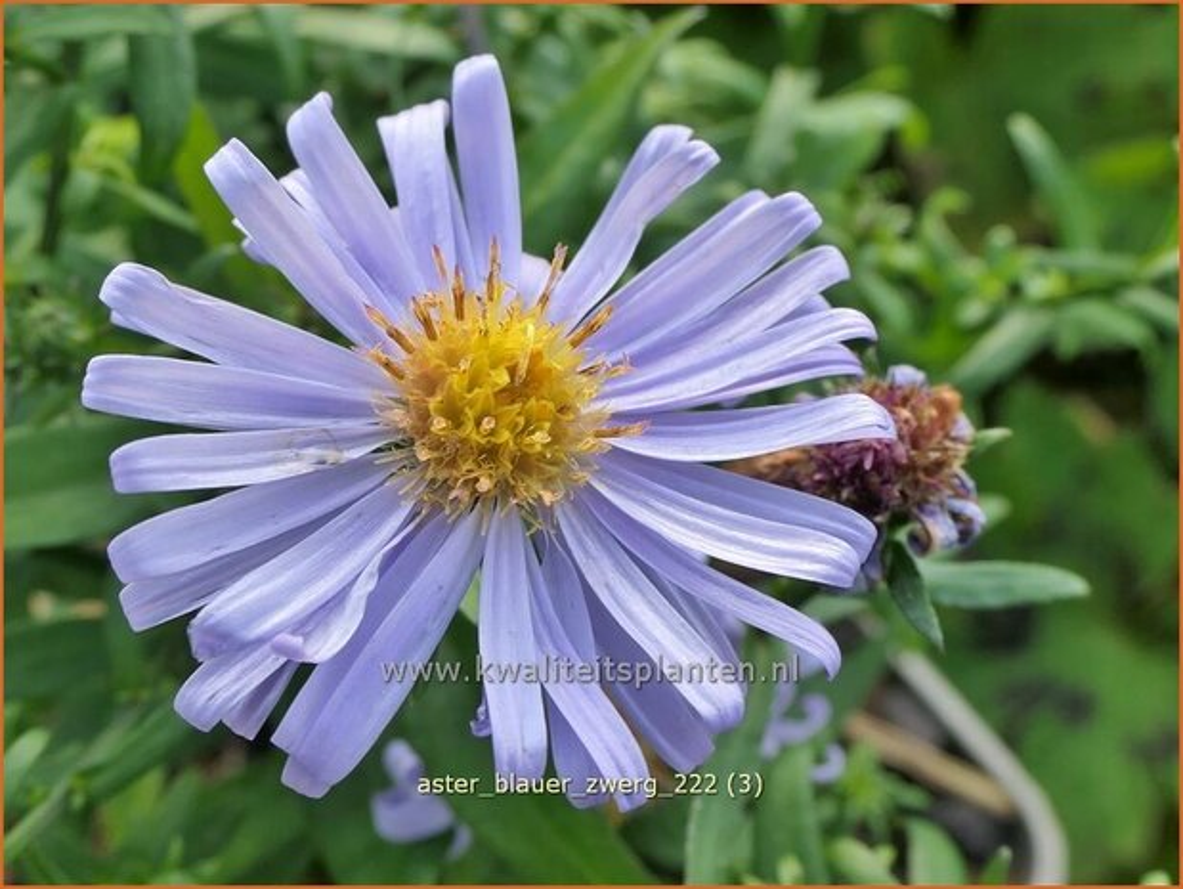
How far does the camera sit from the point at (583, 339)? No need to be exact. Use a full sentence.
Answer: The point at (583, 339) is at a depth of 10 centimetres.
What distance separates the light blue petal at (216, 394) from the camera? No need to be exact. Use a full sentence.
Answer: The distance between the lens and the light blue petal at (216, 394) is 9 centimetres.
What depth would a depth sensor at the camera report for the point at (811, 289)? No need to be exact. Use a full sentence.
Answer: Seen from the camera, the point at (811, 289) lies at a depth of 9 centimetres.
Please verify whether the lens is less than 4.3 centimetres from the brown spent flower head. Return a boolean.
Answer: false
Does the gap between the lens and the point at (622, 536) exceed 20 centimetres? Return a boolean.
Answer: false
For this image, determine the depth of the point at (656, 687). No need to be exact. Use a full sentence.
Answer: The point at (656, 687) lies at roughly 9 centimetres from the camera.
